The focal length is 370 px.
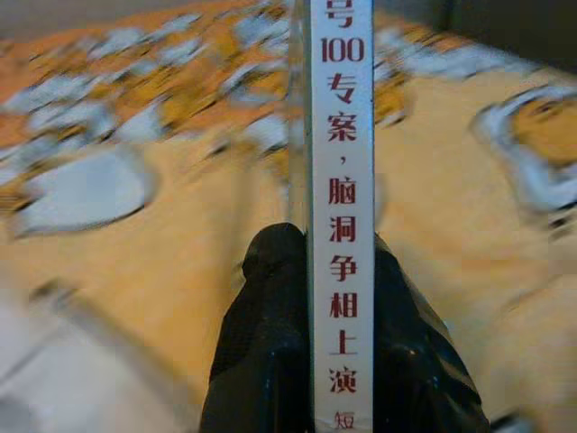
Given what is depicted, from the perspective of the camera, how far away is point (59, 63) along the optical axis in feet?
2.800

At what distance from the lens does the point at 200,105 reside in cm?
58.7

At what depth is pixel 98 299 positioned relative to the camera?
0.269 meters

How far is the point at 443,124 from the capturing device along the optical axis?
1.513ft

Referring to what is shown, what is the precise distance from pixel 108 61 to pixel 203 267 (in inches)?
29.31

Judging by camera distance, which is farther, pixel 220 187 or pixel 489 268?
pixel 220 187

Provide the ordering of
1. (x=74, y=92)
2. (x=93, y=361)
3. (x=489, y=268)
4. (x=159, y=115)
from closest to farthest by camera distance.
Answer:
(x=93, y=361) → (x=489, y=268) → (x=159, y=115) → (x=74, y=92)

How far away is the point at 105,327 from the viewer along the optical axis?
250mm

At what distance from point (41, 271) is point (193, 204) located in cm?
13.7

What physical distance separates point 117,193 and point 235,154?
5.09 inches

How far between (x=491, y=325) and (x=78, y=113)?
666 millimetres

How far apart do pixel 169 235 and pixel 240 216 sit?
0.066 m

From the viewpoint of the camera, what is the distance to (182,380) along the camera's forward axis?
0.219 meters

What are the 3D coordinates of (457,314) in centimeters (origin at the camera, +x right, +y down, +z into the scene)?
(12.1, 7.1, 26.8)

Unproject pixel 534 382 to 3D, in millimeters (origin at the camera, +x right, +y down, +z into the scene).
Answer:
(158, 108, 239)

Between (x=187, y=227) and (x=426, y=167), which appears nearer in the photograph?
(x=187, y=227)

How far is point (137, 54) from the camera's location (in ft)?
2.726

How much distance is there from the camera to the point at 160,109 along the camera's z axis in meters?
0.586

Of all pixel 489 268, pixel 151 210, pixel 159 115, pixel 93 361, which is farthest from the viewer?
pixel 159 115

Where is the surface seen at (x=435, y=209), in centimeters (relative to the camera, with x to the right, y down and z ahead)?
(13.9, -0.7, 35.3)

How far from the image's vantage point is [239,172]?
388mm

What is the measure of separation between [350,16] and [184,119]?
53.3 centimetres

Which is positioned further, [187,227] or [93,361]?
[187,227]
